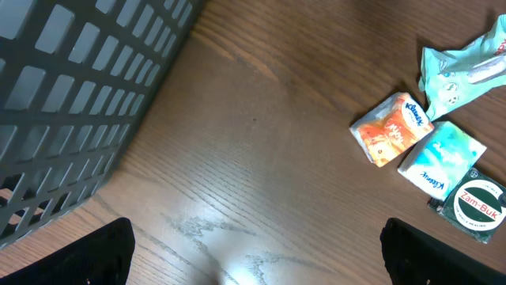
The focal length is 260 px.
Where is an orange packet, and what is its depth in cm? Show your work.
Position in the image: (396, 125)
Endpoints: (363, 147), (420, 107)
Size in the image = √((420 - 363)² + (147 - 107)²) = 70 px
True size ≈ 7.4 cm
Depth = focal length · true size / size in the image = 260 · 7.4 / 70 = 27.5 cm
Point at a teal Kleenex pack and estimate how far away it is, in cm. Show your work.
Position in the image: (441, 158)
Endpoints: (418, 187), (463, 132)
Size in the image = √((463 - 418)² + (187 - 132)²) = 71 px
True size ≈ 7.5 cm
Depth = focal length · true size / size in the image = 260 · 7.5 / 71 = 27.5 cm
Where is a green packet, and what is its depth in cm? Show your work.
Position in the image: (473, 210)
Endpoints: (456, 225), (489, 177)
Size in the image = √((489 - 456)² + (225 - 177)²) = 58 px
True size ≈ 6.3 cm
Depth = focal length · true size / size in the image = 260 · 6.3 / 58 = 28.2 cm
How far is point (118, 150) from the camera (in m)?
0.29
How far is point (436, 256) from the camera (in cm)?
6.8
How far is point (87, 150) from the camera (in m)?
0.23
